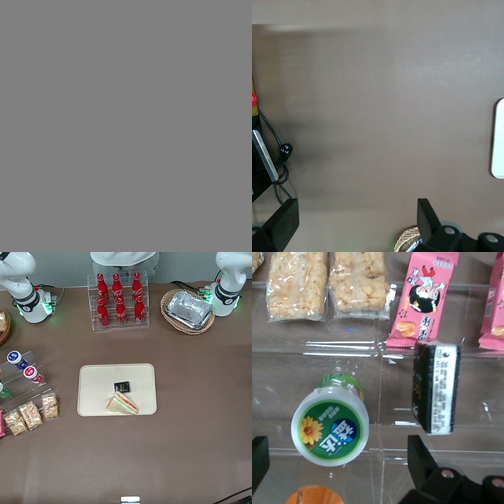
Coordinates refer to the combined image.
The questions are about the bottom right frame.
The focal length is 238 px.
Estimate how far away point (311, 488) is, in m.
0.19
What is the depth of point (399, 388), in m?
0.33
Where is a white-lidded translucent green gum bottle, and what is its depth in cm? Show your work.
Pixel: (330, 421)
Edge pixels: (306, 396), (362, 450)
Span in pixels = √((362 − 306)² + (450 − 396)²) = 78 px
Real span ≈ 5.6 cm
Depth = focal length × real span ÷ span in pixels = 238 × 5.6 ÷ 78 = 17.1 cm
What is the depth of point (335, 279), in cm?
28.0
